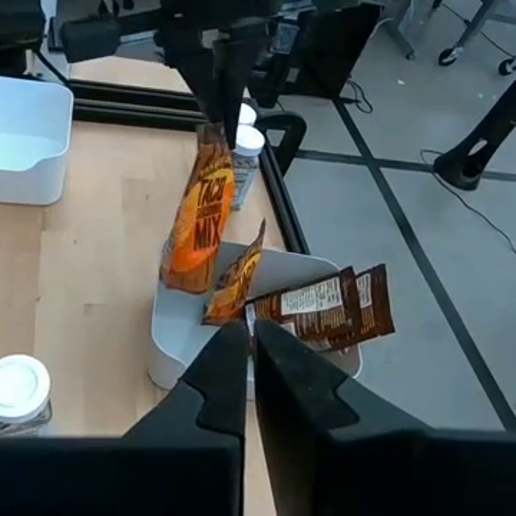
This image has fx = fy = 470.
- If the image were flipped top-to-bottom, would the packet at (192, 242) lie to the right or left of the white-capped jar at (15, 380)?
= right
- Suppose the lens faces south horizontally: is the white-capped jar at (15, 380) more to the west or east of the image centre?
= east
